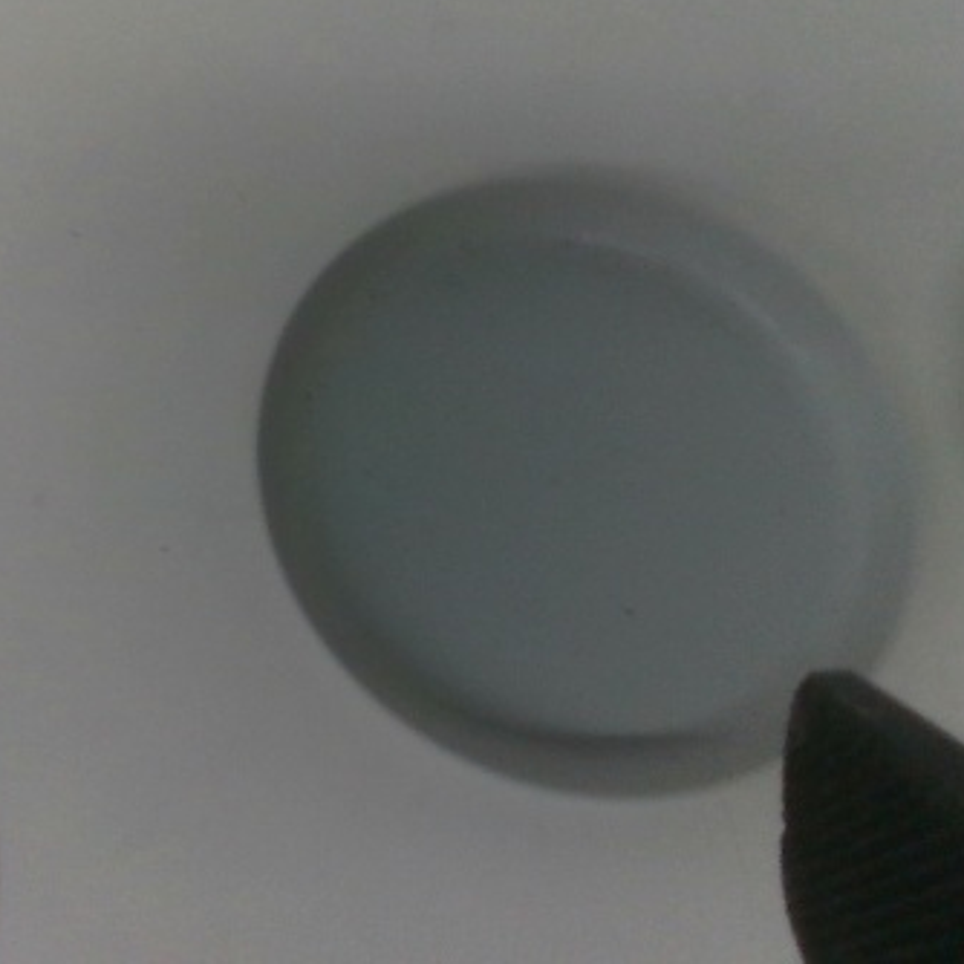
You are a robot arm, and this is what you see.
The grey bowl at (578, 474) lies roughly 10.5in from the fingertips.
